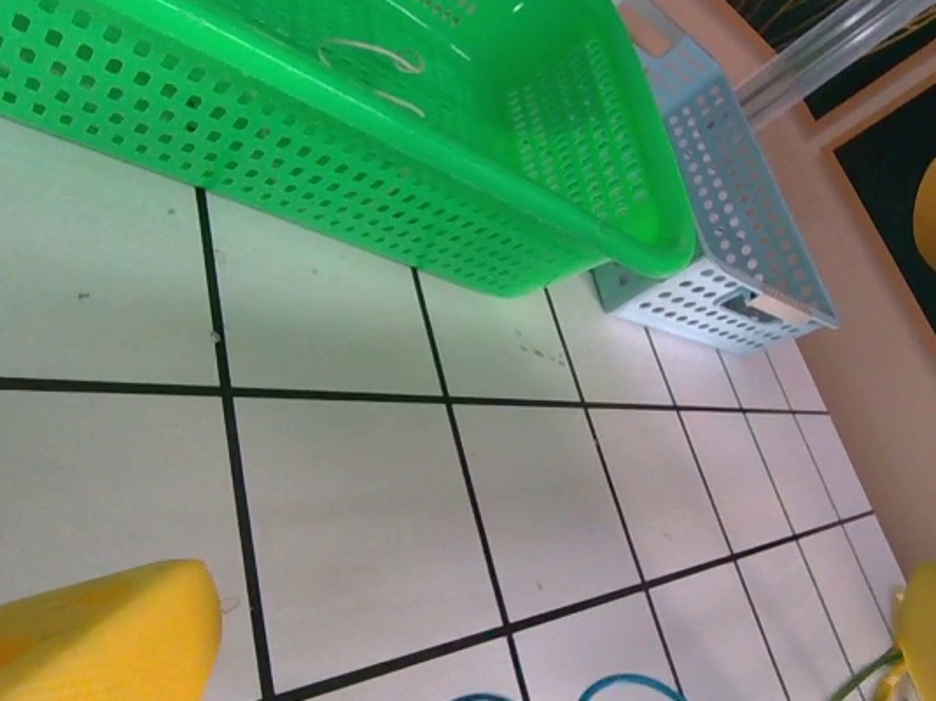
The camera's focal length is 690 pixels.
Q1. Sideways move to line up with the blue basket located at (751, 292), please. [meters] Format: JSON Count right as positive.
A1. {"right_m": 0.126}

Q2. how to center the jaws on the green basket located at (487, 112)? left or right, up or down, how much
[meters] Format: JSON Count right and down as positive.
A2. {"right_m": -0.043, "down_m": -0.008}

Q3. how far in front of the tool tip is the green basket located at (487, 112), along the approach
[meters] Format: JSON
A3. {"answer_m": 0.397}

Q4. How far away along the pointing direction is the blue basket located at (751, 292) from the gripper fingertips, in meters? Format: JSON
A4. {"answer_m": 0.339}

